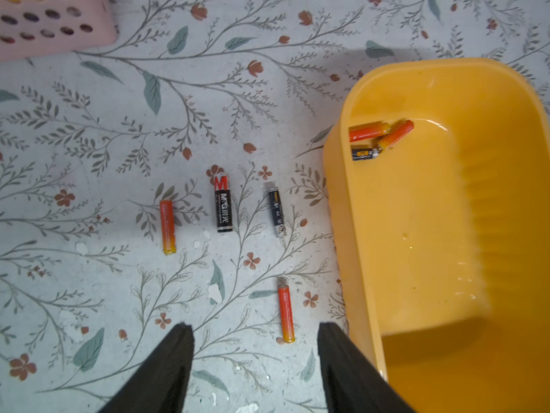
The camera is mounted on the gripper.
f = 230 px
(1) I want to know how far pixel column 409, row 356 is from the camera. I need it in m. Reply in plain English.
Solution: The estimated depth of pixel column 409, row 356 from the camera is 0.211m.
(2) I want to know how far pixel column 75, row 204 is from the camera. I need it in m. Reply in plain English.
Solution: The estimated depth of pixel column 75, row 204 from the camera is 0.187m.
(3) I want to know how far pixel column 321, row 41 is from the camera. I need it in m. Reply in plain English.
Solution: The estimated depth of pixel column 321, row 41 from the camera is 0.233m.
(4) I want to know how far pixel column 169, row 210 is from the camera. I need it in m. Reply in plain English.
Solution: The estimated depth of pixel column 169, row 210 from the camera is 0.192m.
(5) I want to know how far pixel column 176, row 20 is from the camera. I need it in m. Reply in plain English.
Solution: The estimated depth of pixel column 176, row 20 from the camera is 0.213m.
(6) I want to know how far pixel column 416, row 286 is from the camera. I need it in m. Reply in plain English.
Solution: The estimated depth of pixel column 416, row 286 from the camera is 0.218m.
